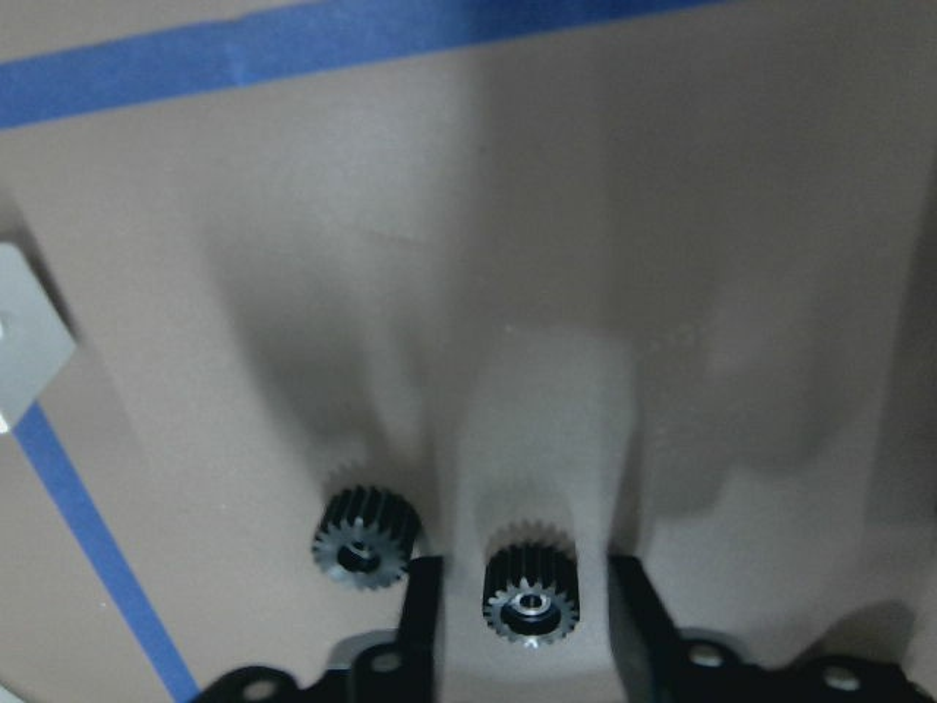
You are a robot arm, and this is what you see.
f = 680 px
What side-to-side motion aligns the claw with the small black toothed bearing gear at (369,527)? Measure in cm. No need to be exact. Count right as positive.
-3
